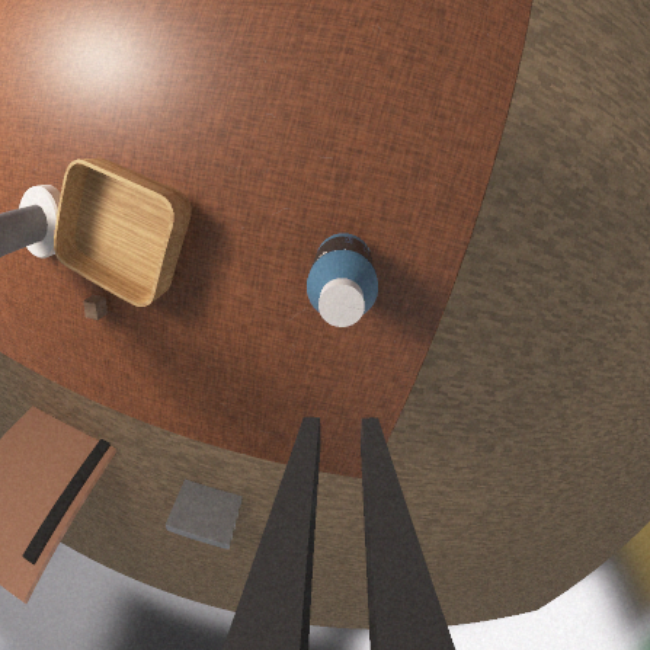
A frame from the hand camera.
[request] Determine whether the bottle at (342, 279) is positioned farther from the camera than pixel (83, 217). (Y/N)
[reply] N.
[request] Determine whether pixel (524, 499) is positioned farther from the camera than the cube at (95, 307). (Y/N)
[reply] Y.
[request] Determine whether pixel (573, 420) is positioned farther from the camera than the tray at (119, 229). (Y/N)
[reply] Y.
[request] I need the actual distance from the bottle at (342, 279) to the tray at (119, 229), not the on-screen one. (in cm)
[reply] Approximately 26.5cm.
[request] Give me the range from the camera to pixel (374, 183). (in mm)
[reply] About 291mm from the camera.
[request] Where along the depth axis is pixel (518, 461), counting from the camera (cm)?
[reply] About 163.8cm.
